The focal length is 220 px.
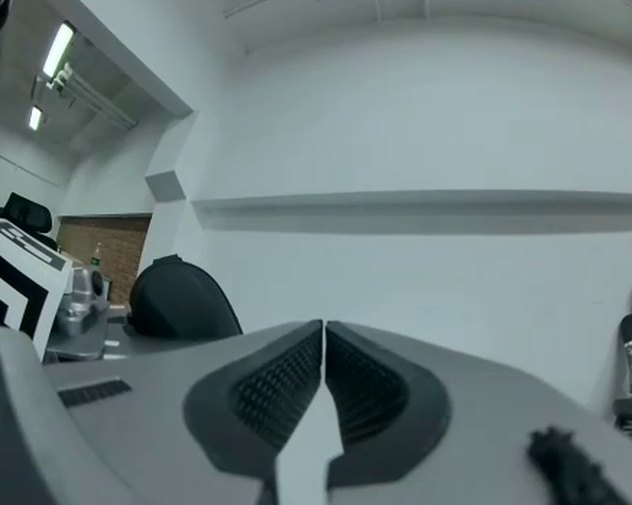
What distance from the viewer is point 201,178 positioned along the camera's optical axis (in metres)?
1.224

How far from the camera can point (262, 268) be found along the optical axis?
108.8 centimetres

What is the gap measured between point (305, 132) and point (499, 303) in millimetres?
1195

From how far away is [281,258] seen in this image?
106.4 centimetres

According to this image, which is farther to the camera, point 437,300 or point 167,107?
point 167,107

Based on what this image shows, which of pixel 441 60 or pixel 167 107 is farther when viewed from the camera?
pixel 167 107

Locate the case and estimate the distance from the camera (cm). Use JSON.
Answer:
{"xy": [181, 298], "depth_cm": 14.5}

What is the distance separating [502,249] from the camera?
0.744m

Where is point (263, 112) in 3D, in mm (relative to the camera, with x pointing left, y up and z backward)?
(338, 861, -1165)

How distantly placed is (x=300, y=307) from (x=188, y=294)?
0.867m

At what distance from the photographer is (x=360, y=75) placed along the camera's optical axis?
98.5 cm

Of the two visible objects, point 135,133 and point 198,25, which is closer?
point 198,25

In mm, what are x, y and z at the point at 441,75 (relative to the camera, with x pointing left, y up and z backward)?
(-680, 922, -822)

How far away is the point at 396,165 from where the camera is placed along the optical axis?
32.67 inches

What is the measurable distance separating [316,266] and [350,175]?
0.436 metres

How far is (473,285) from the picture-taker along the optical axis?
0.768 metres

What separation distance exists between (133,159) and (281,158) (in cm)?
203.2

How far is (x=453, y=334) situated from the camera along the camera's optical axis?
2.513ft
